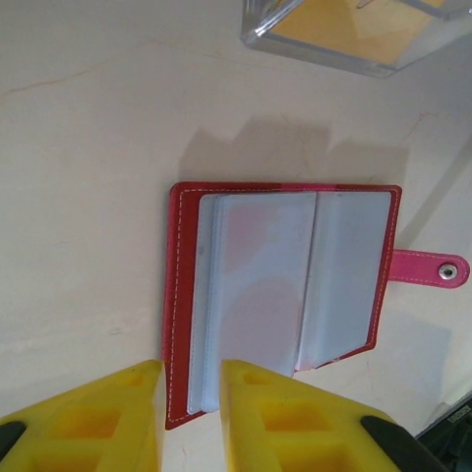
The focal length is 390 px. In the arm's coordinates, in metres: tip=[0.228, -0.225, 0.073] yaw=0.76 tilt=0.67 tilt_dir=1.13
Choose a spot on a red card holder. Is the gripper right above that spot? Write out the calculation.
Red card holder: at (444, 270)
Going straight down, the gripper lands at: (99, 306)
Gap right in the picture: about 0.209 m
Gap up in the picture: about -0.022 m (measured parallel to the ground, though from here the point appears above the landing spot)
Picture right, in the arm's axes = (cos(yaw), sin(yaw)) = (cos(0.76), sin(0.76)) = (0.725, 0.689)
Picture up, in the arm's axes = (-sin(yaw), cos(yaw)) = (-0.689, 0.725)
Move = gap right * picture right + gap up * picture up = 0.209 * (0.725, 0.689) + (-0.022) * (-0.689, 0.725) = (0.167, 0.128) m
New position = tip + move = (0.228, -0.225) + (0.167, 0.128) = (0.395, -0.097) m
Distance to move = sqrt(0.167^2 + 0.128^2) = 0.210 m
Lined up (within 0.02 m)? 0.210 >= 0.02, so no
